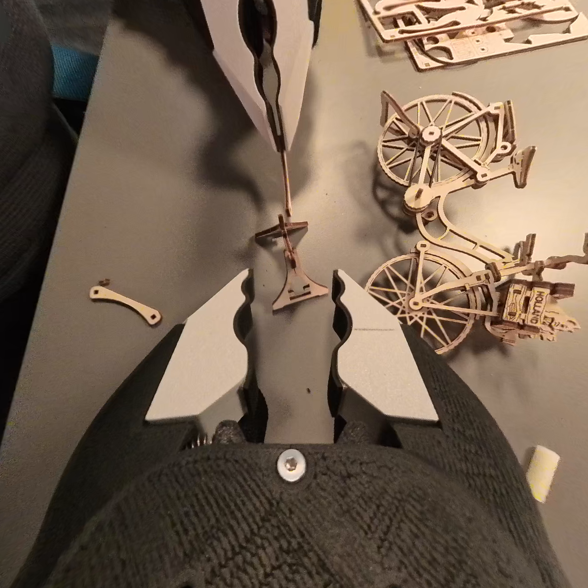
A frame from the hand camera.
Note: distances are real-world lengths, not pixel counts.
Going straight from the spot at pixel column 54, row 250 to the spot at pixel column 500, row 314 covers 0.307 meters.
The range from the camera to the spot at pixel column 116, row 94 is 0.227 meters.
From the lens, the spot at pixel column 500, row 314 is about 0.141 meters away.
Between the spot at pixel column 504, row 567 and the spot at pixel column 54, row 250, the lens is nearest to the spot at pixel column 504, row 567.
As far as I can tell, the spot at pixel column 481, row 348 is 0.161 meters from the camera.
Of the two, the spot at pixel column 579, row 110 and the spot at pixel column 245, row 390, the one nearest the camera is the spot at pixel column 245, row 390.
The actual distance between the spot at pixel column 245, row 390 and the spot at pixel column 579, row 110 is close to 0.342 meters.
